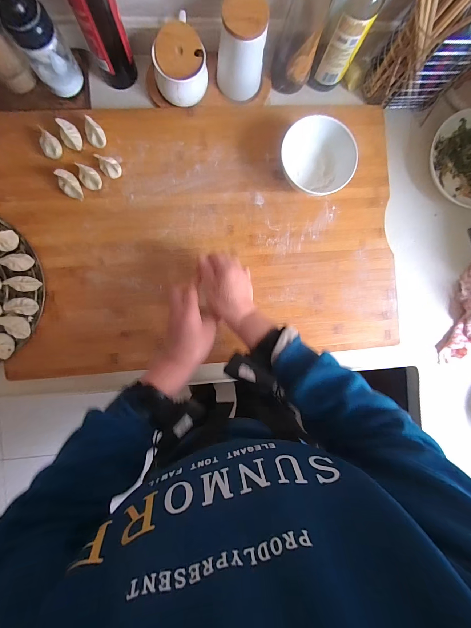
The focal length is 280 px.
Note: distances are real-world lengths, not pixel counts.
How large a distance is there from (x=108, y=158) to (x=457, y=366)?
2.449 ft

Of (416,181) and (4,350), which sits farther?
(416,181)

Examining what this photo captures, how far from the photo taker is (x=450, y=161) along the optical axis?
52.4 cm

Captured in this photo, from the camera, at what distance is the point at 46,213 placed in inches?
18.30

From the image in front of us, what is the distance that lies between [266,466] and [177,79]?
55.0 cm

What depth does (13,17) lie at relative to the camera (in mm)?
362

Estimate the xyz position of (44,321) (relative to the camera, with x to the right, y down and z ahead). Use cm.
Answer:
(-32.1, 1.3, 46.3)

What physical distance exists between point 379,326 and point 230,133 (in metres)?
0.444

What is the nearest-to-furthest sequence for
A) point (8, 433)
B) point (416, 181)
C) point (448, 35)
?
point (448, 35) < point (416, 181) < point (8, 433)

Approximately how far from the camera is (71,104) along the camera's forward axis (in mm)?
485

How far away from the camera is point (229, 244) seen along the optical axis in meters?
0.486

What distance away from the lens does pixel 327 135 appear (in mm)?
450

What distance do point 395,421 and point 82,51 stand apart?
2.385 ft

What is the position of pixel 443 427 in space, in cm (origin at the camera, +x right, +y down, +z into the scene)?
(41.4, 22.6, 54.8)

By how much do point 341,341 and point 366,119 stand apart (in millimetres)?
416

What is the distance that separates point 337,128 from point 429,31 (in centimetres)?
17.5

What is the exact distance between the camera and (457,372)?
544mm

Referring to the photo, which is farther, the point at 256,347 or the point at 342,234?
the point at 342,234

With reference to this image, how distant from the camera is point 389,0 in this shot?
43.7cm

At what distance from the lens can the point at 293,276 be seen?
1.634 feet

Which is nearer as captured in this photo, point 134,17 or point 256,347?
point 256,347

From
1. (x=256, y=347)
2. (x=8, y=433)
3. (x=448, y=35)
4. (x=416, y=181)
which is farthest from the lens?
(x=8, y=433)

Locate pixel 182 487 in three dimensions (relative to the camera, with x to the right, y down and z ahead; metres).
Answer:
(-0.048, 0.156, 0.247)
